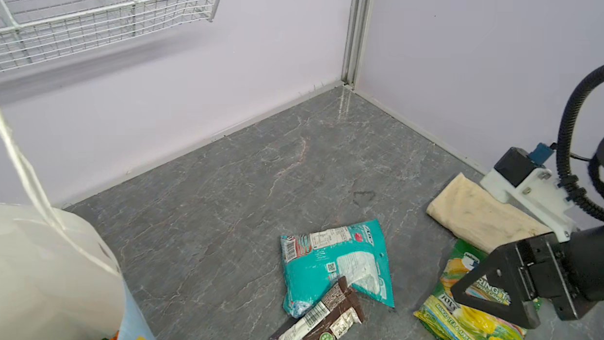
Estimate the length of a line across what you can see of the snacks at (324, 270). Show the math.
True size ≈ 14.9 cm
Opposite edges: (284, 275), (388, 263)
Apparent size = sqrt((388 - 284)^2 + (275 - 263)^2) = 105 px
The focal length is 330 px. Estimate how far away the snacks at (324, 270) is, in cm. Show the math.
Depth = focal length * true size / apparent size = 330 * 14.9 / 105 = 46.8 cm
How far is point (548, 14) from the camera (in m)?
0.537
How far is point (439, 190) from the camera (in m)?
0.624
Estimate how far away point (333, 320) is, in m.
0.402
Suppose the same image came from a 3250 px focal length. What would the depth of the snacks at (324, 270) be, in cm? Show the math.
Depth = focal length * true size / apparent size = 3250 * 14.9 / 105 = 461.2 cm
